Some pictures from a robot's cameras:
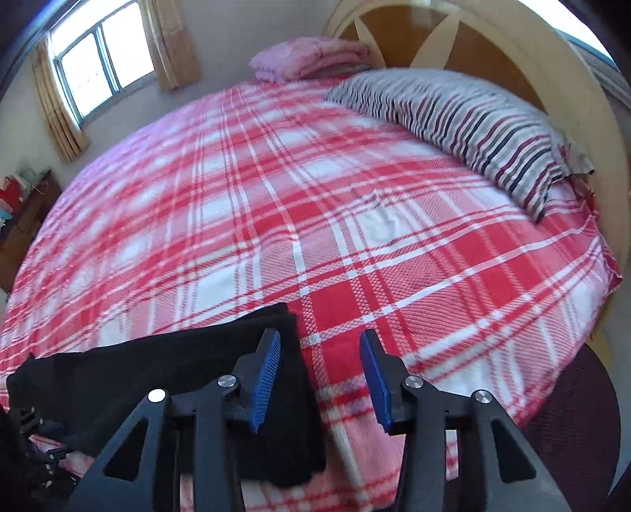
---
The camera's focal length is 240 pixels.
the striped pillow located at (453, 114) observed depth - 286 millimeters.
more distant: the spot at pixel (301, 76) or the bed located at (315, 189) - The spot at pixel (301, 76).
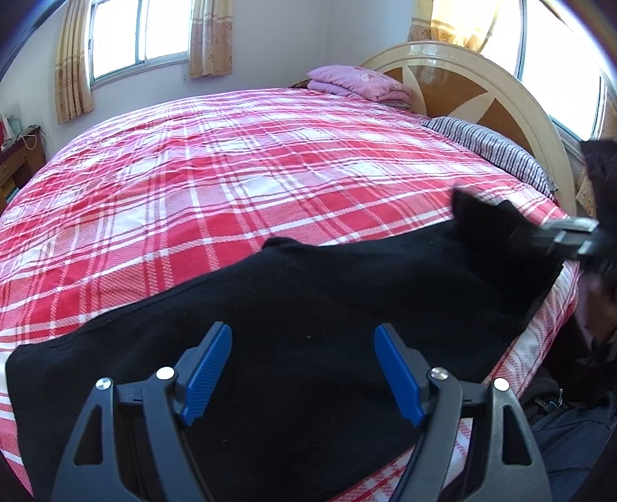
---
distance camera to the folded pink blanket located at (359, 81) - 958 millimeters.
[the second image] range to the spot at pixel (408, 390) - 67 millimeters.
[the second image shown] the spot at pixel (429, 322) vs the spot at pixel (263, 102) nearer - The spot at pixel (429, 322).
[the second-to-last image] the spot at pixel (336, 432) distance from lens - 119 millimeters.
